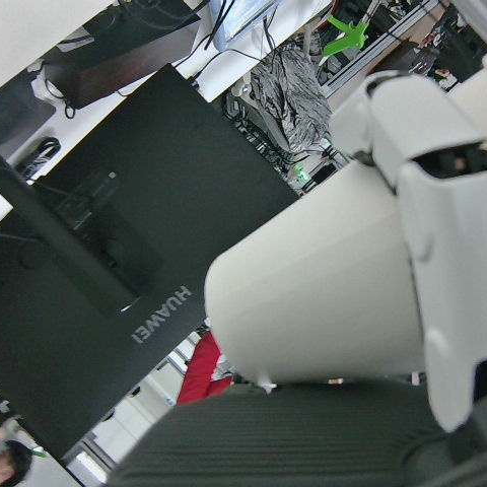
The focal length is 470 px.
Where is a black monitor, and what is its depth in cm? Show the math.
Location: (164, 183)
Endpoints: (42, 186), (185, 335)
Span in pixels = √((185 - 42)² + (335 - 186)²) = 207 px
Physical span ≈ 29.6 cm
Distance from the camera = focal length × physical span / span in pixels = 470 × 29.6 / 207 = 67.2 cm
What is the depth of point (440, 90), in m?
0.093
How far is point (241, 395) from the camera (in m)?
0.118
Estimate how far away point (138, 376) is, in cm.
67.0
